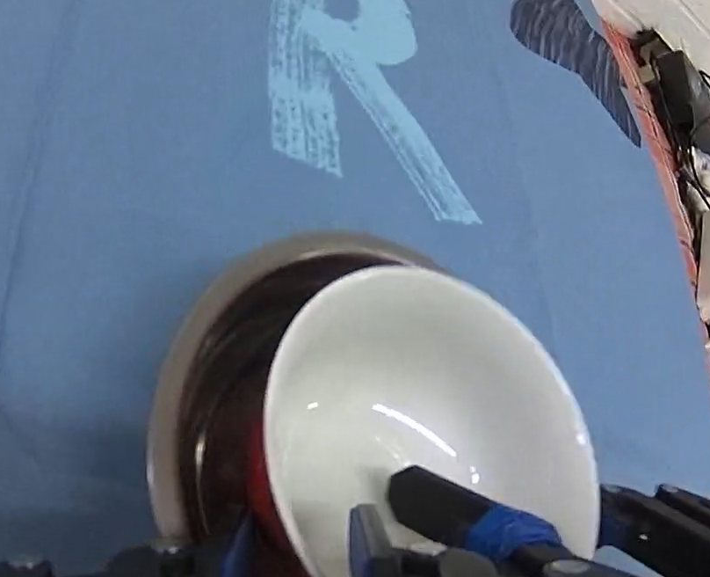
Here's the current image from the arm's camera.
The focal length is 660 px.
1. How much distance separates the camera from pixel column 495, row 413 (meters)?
About 0.196 meters from the camera.
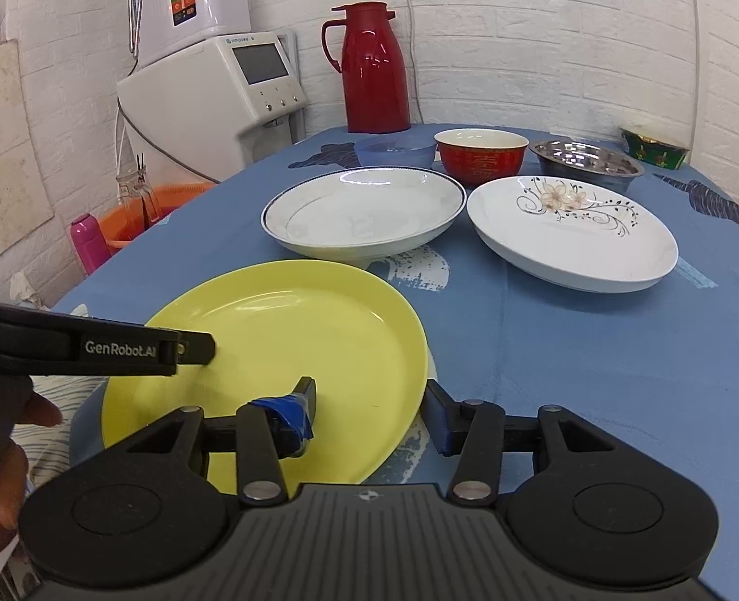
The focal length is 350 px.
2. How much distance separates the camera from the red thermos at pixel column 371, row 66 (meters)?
About 0.608 meters from the camera.
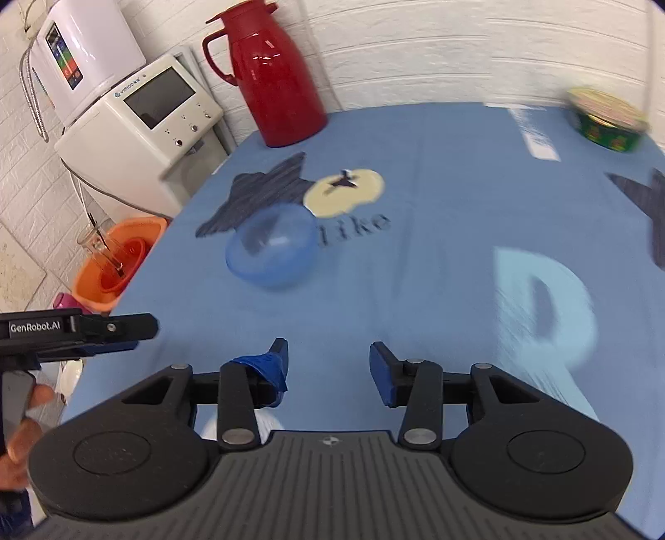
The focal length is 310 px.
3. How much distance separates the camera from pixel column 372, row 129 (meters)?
About 0.492 meters from the camera.
